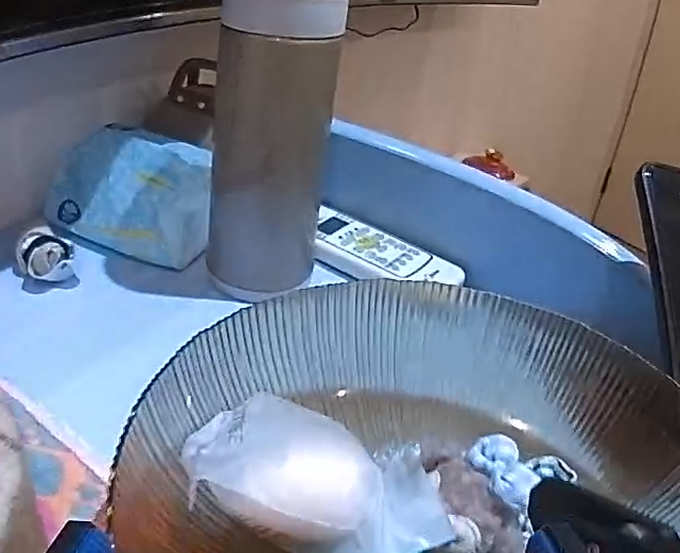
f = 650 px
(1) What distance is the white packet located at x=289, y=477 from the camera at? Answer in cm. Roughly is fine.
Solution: 23 centimetres
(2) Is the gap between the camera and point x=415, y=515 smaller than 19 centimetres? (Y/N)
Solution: N
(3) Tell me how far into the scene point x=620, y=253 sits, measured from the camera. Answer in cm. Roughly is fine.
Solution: 41 centimetres
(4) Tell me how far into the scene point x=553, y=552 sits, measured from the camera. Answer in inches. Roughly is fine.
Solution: 4 inches
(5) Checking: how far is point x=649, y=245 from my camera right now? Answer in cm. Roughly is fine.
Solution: 34 centimetres
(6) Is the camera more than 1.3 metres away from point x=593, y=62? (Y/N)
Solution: Y
